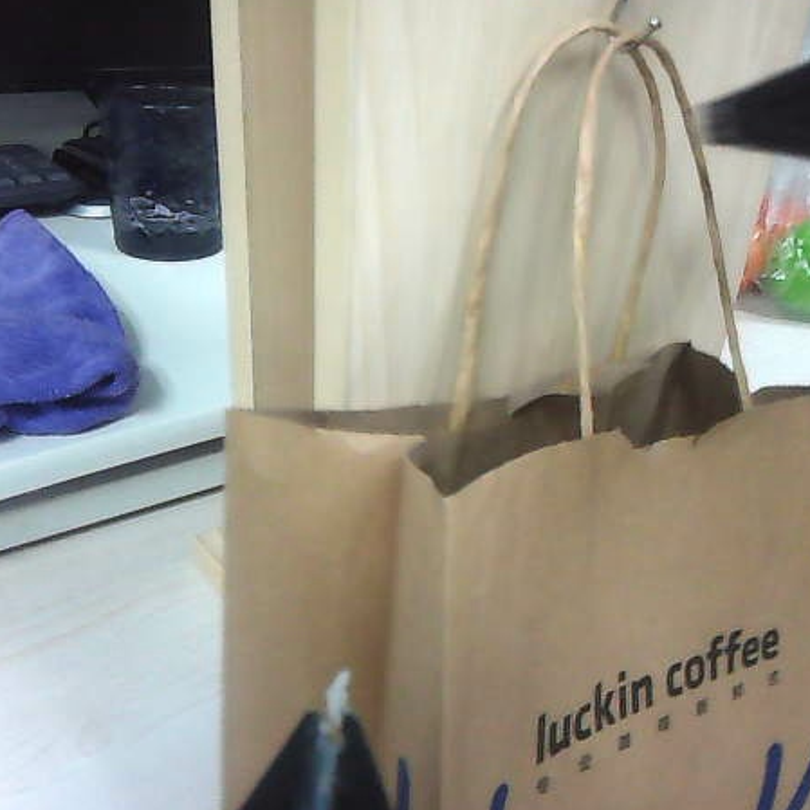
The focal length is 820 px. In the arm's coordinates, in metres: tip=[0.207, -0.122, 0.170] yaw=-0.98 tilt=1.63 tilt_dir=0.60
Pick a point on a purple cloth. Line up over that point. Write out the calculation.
Purple cloth: at (11, 347)
Going straight down, the gripper lands: below the picture
Gap right in the picture ≈ -0.160 m
Gap up in the picture ≈ 0.255 m
Picture right, in the arm's axes = (cos(yaw), sin(yaw)) = (cos(-0.98), sin(-0.98)) = (0.557, -0.830)
Picture up, in the arm's axes = (-sin(yaw), cos(yaw)) = (0.830, 0.557)
Move = gap right * picture right + gap up * picture up = -0.160 * (0.557, -0.830) + 0.255 * (0.830, 0.557) = (0.123, 0.275) m
New position = tip + move = (0.207, -0.122) + (0.123, 0.275) = (0.330, 0.153) m
Length of the move = sqrt(0.123^2 + 0.275^2) = 0.301 m
Already lined up (within 0.02 m)? 0.301 >= 0.02, so no
